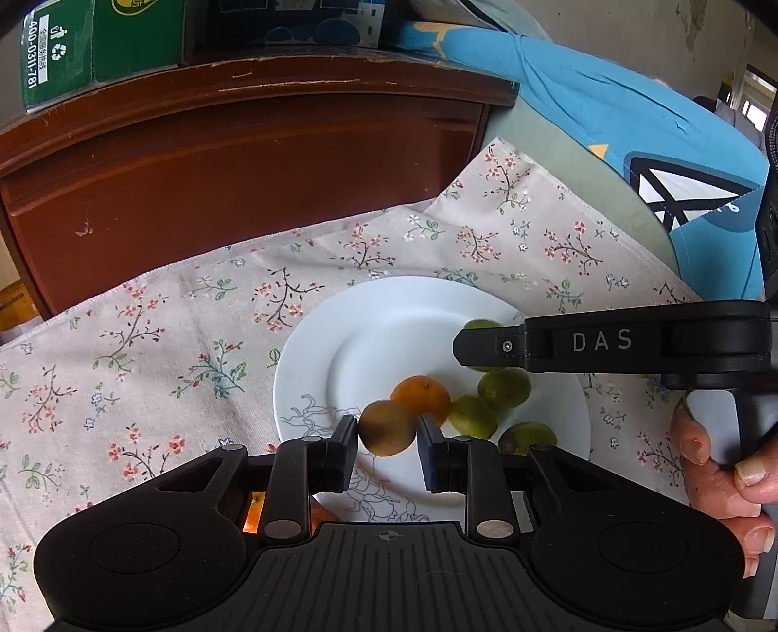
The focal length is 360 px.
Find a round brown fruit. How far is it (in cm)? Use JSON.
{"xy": [387, 423], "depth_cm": 14.7}
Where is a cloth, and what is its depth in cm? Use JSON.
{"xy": [145, 340], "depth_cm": 21.7}
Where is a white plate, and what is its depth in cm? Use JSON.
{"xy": [389, 316], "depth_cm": 26.2}
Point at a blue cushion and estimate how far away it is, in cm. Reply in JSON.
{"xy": [632, 121], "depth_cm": 21.4}
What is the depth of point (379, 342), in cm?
24.6
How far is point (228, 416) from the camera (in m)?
0.195
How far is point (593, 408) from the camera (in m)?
0.237
